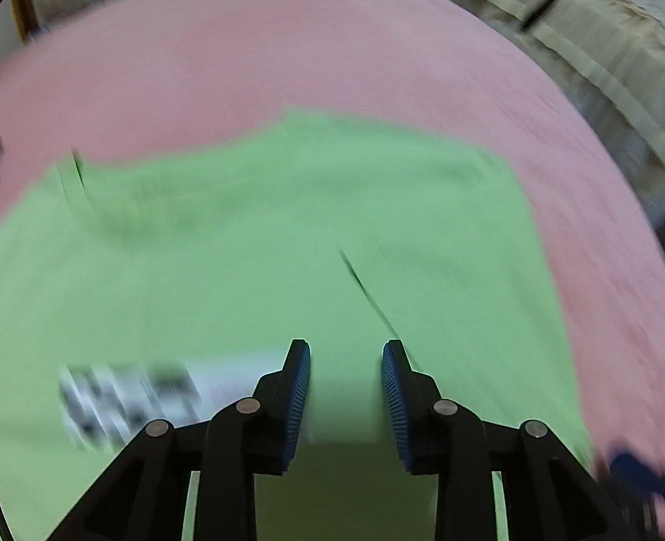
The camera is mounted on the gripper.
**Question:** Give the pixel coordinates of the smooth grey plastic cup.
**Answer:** I don't see any smooth grey plastic cup in this image.

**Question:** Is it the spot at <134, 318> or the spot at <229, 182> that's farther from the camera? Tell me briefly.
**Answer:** The spot at <229, 182> is farther.

